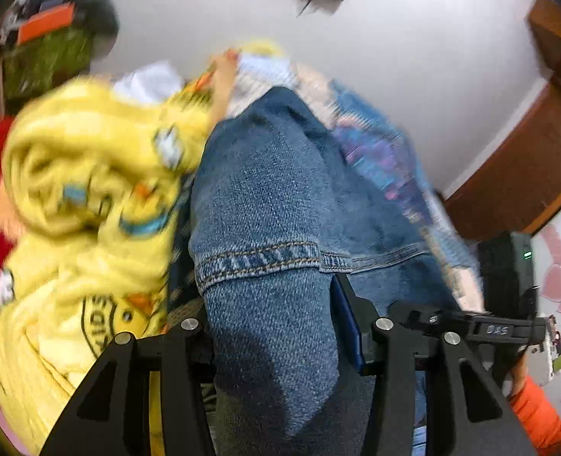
Depth of the patchwork quilt near (378,157) from the viewer, in inches? about 18.7 inches
Tell me the distance from the viewpoint to the yellow garment near (88,211). Report lengths in inches. about 6.2 inches
What distance separates the folded jeans near (271,211) from the camera, in inches? about 4.3 inches
